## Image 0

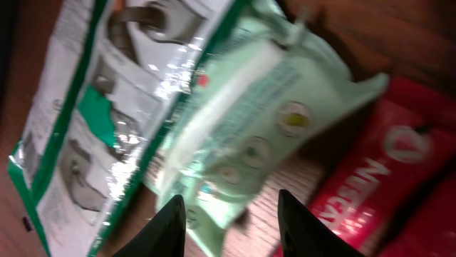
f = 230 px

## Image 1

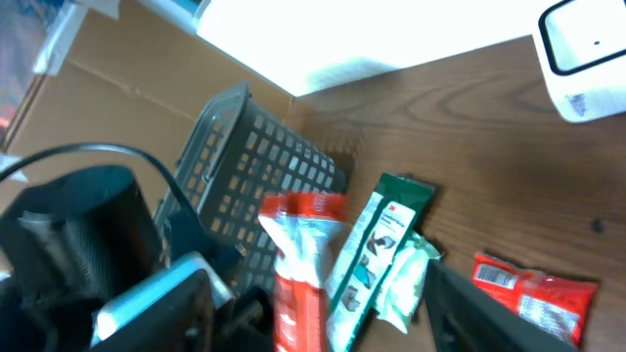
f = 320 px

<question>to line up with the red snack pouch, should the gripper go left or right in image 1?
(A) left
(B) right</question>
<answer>B</answer>
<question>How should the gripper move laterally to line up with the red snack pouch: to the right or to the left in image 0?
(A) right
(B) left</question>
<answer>A</answer>
